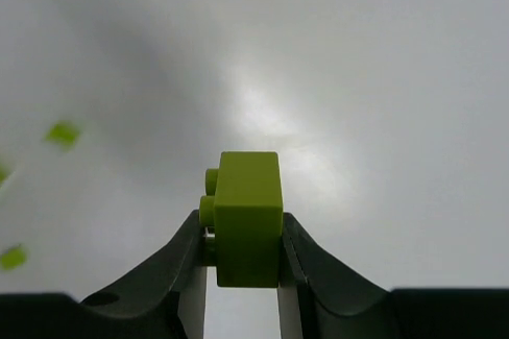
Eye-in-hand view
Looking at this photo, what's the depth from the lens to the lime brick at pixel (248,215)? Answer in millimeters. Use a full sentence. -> The lime brick at pixel (248,215) appears at a camera distance of 115mm.
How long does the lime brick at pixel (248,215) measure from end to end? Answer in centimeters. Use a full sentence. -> In the real world, the longest dimension of the lime brick at pixel (248,215) is about 4.5cm.
